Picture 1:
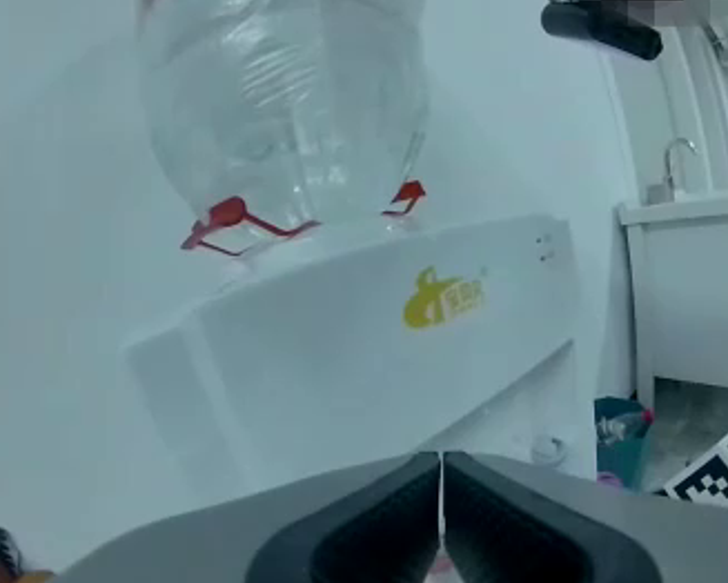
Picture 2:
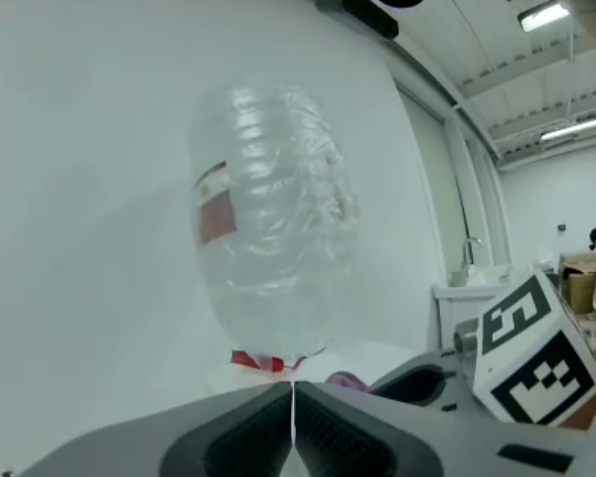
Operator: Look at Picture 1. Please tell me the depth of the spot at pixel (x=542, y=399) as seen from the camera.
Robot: Approximately 24.5 centimetres
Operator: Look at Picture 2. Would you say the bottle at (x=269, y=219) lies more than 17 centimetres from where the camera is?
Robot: Yes
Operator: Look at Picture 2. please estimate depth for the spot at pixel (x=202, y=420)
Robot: Approximately 6.1 centimetres
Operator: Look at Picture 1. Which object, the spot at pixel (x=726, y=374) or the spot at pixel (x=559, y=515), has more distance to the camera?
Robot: The spot at pixel (x=726, y=374)
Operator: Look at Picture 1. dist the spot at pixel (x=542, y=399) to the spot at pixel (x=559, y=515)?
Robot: Approximately 21.5 centimetres
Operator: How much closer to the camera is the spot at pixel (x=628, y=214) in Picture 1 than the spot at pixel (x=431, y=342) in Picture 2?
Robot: 24.2 centimetres
